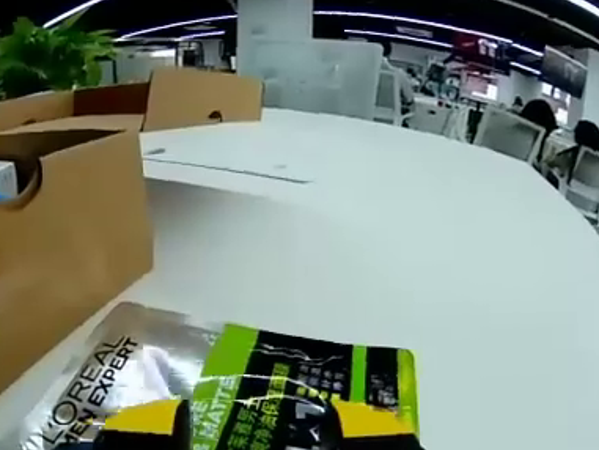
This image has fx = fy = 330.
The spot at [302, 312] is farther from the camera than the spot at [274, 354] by 0.032 m.
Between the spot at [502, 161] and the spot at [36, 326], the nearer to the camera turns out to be the spot at [36, 326].
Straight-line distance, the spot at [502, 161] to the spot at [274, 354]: 0.734 m.
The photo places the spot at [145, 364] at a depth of 0.129 m.
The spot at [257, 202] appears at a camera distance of 0.304 m.
